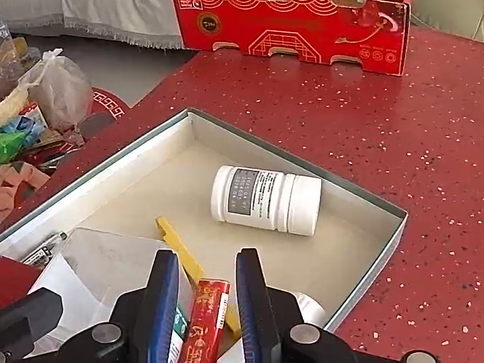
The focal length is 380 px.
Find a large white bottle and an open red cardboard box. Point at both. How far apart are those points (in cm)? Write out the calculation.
Large white bottle: pixel (266, 201), depth ~ 23.4 cm
Open red cardboard box: pixel (297, 20), depth ~ 40.3 cm
Gap in the image plane ~ 19.9 cm
Depth gap = 40.3 - 23.4 = 16.9 cm
Straight-line distance = sqrt(gap in the image plane**2 + depth gap**2) = sqrt(19.9**2 + 16.9**2) = 26.1 cm
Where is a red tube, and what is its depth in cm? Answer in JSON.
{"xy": [201, 343], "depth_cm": 18.6}
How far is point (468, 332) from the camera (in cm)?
17.7
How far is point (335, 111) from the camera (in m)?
0.36
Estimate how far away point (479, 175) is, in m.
0.26
